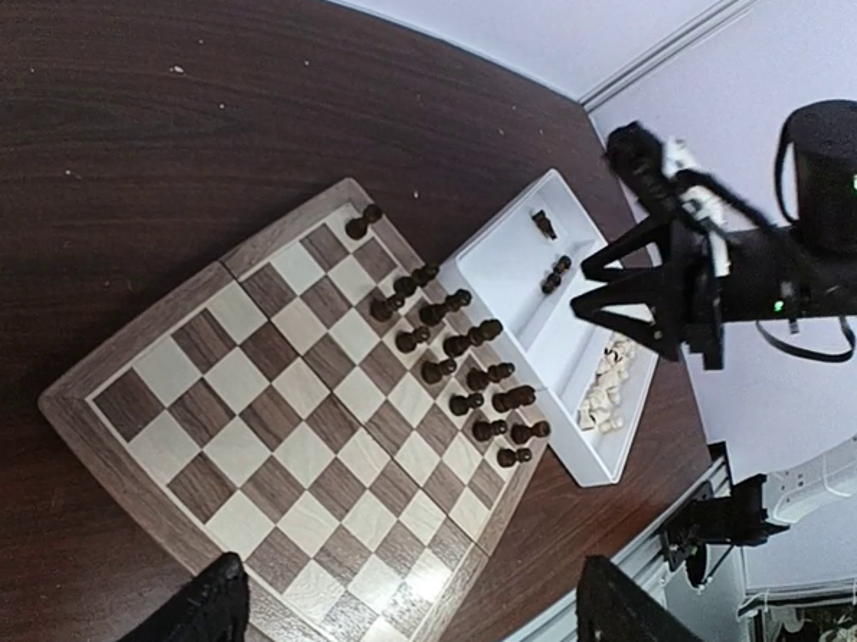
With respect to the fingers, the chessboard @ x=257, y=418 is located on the left.
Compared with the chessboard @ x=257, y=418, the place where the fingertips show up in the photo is lower.
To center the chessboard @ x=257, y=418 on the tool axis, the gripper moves 9.4 centimeters left and 7.3 centimeters down.
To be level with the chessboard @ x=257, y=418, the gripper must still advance 16.6 centimeters.
